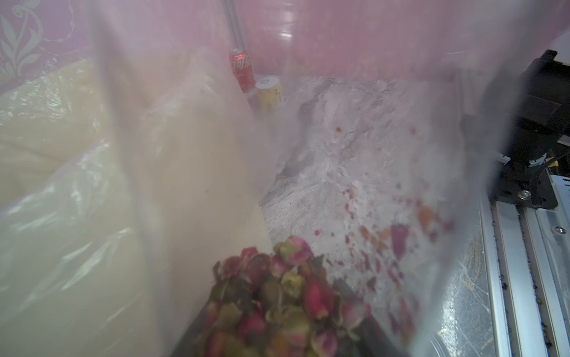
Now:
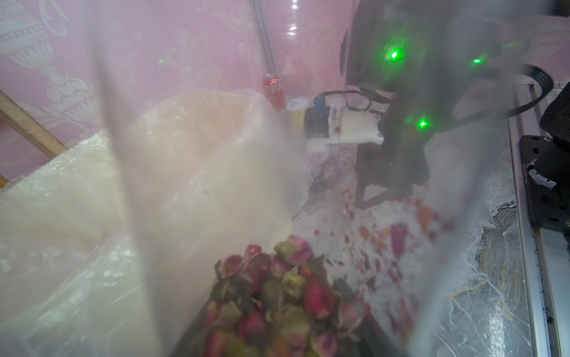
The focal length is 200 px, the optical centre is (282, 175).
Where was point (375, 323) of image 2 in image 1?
on the gripper
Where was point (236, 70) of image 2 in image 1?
[198, 42]
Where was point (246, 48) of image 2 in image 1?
[209, 16]
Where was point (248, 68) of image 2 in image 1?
[212, 40]
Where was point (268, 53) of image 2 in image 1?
[235, 25]
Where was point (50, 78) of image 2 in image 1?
out of view
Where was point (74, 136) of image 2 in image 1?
out of view
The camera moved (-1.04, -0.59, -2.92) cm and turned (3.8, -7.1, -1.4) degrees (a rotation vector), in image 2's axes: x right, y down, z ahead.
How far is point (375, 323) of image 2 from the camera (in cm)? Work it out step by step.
Match in image 1: it moves with the camera, so can't triangulate
Depth: about 6.7 cm
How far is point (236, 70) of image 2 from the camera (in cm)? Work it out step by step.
Match in image 1: (198, 42)
Lens distortion: small, but non-square pixels can throw off triangulation
Depth: about 72.3 cm
